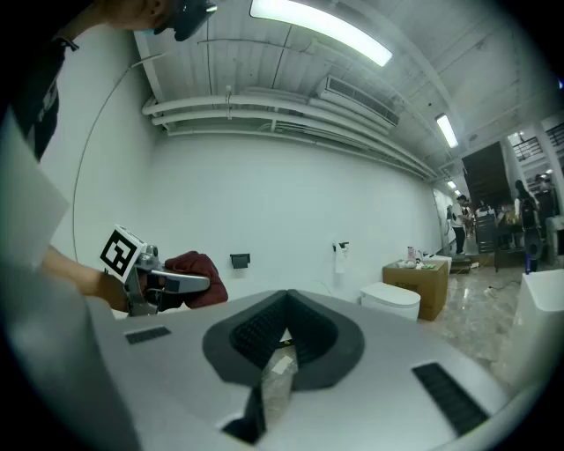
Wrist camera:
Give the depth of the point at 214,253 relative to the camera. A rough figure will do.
117cm
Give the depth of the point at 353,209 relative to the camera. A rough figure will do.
175cm
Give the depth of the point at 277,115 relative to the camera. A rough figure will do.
122cm
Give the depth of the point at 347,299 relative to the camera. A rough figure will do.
150cm
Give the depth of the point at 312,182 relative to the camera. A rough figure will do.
161cm
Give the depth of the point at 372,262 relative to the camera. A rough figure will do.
171cm
